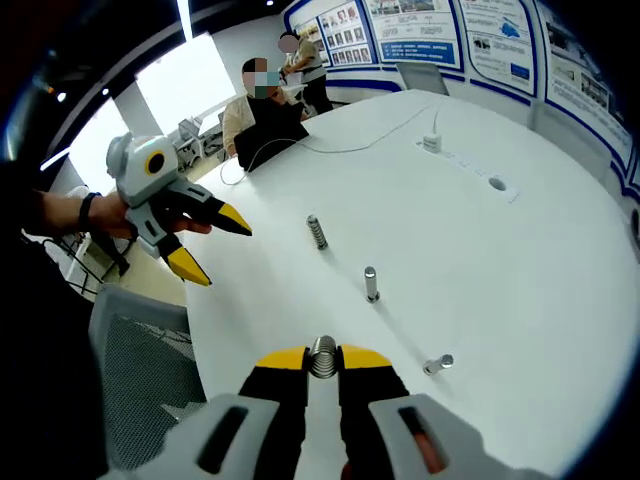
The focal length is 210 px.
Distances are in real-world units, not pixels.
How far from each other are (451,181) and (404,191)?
0.100 meters

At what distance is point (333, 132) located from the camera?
563mm

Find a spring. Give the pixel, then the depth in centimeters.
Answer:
(322, 350), 10.9 centimeters

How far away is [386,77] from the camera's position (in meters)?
1.968

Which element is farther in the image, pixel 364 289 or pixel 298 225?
pixel 298 225

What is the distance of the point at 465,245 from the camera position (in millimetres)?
242

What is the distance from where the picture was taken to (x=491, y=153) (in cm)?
35.0

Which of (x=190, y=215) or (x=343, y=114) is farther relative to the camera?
(x=343, y=114)

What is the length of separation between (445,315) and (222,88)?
4581mm

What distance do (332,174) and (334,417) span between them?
1.350ft

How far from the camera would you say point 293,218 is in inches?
14.12

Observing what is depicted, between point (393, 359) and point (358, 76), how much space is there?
3.397m

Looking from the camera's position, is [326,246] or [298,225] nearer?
[326,246]

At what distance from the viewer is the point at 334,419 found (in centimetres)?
16.1

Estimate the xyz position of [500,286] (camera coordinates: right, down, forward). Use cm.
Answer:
(22.3, 4.9, 19.3)

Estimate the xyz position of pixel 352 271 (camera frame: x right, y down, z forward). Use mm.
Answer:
(36, 31, 266)

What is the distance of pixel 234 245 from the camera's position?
358 mm

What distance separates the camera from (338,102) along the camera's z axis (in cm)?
307.3
